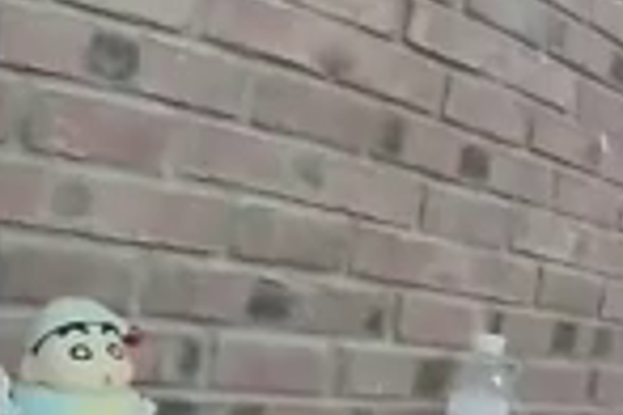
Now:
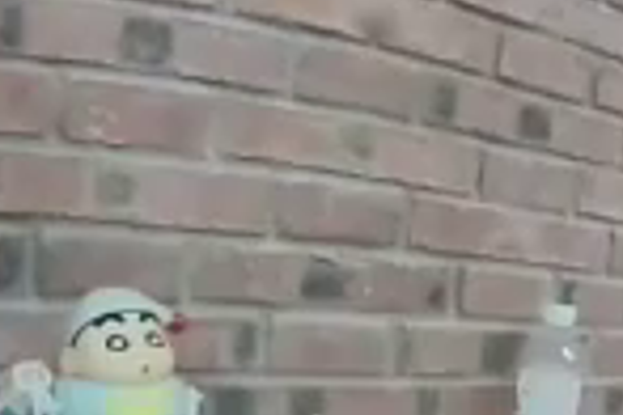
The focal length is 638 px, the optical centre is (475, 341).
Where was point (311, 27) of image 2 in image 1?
[272, 57]
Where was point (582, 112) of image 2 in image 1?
[519, 154]
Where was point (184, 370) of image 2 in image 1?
[137, 382]
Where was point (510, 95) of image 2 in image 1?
[453, 135]
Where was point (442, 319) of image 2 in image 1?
[379, 343]
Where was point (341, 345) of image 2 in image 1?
[282, 363]
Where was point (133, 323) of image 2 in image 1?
[96, 334]
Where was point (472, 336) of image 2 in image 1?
[407, 360]
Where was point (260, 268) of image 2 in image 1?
[208, 286]
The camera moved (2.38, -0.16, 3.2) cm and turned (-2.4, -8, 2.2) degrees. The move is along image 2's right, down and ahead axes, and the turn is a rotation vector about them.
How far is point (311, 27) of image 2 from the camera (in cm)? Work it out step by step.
In image 1: (272, 57)
Lens distortion: too large to triangulate
Estimated depth ≈ 49.6 cm
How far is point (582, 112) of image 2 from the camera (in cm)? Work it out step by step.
In image 1: (519, 154)
Lens distortion: too large to triangulate
Estimated depth ≈ 64.5 cm
